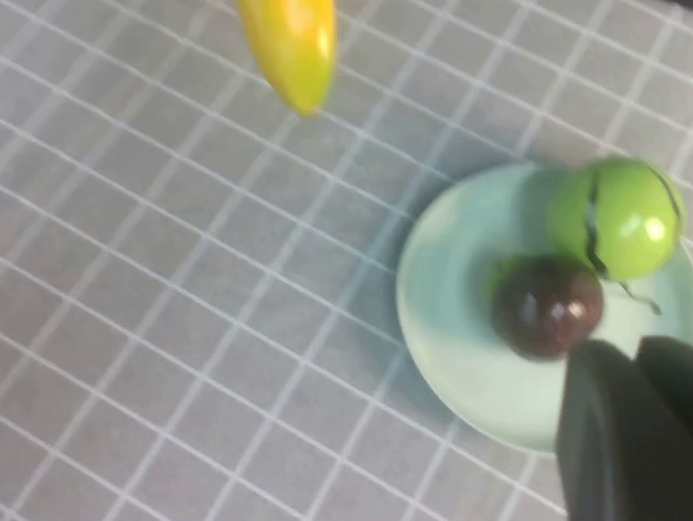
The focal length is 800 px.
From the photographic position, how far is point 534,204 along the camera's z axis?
50.0 cm

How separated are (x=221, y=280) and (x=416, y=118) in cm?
17.1

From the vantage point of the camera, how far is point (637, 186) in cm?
44.5

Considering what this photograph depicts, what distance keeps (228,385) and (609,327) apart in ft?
0.73

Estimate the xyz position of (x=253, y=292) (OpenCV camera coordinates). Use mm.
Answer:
(-53, 18, 460)

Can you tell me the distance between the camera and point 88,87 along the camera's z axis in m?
0.50

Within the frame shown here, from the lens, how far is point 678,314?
19.46 inches

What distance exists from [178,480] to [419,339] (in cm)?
15.1

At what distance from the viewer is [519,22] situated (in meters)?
0.57

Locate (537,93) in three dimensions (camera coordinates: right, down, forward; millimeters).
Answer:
(128, -113, 549)

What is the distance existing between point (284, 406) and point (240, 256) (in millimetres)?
92

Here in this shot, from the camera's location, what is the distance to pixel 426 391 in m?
0.45

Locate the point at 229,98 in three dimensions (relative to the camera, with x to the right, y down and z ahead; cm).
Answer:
(-7.5, -10.4, 51.2)

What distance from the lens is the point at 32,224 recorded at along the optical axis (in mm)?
458

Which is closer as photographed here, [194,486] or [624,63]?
[194,486]

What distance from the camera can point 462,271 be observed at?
0.48 m

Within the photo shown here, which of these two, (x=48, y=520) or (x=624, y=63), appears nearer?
(x=48, y=520)

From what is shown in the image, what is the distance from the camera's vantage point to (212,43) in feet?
1.73

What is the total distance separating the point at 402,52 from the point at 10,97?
0.834 feet
